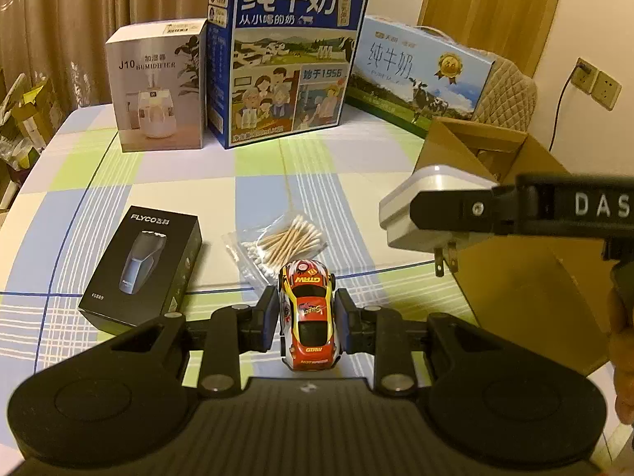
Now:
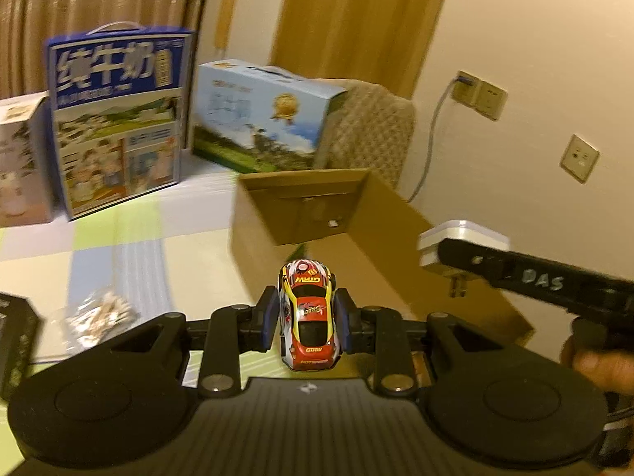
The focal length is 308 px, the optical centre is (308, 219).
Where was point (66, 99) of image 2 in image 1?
[247, 19]
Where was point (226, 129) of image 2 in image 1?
[385, 80]
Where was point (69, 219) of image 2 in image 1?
[226, 146]
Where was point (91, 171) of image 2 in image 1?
[261, 98]
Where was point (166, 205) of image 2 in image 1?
[332, 143]
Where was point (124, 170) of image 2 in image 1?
[294, 103]
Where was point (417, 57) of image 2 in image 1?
[540, 39]
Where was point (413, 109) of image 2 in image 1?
[536, 89]
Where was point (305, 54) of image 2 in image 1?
[450, 21]
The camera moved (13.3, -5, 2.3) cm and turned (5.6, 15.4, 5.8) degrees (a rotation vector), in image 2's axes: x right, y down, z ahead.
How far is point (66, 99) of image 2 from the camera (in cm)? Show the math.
Same point in image 1: (247, 19)
Lens distortion: too large to triangulate
Depth by eye ≈ 28.7 cm
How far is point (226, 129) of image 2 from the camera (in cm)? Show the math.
Same point in image 1: (385, 80)
Lens distortion: too large to triangulate
Depth by eye ≈ 57.3 cm
